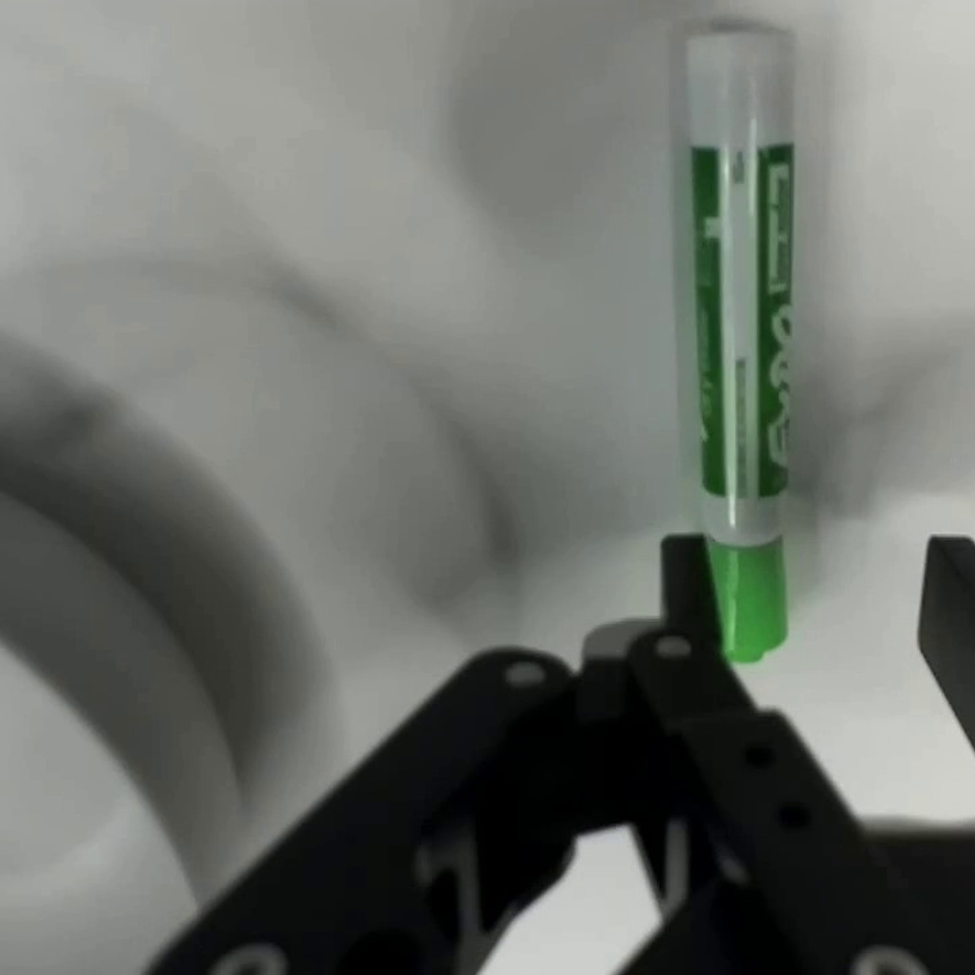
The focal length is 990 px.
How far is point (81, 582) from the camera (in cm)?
16.9
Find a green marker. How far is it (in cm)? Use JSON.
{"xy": [738, 52], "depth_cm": 16.8}
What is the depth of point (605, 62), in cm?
17.7
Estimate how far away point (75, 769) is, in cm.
22.6
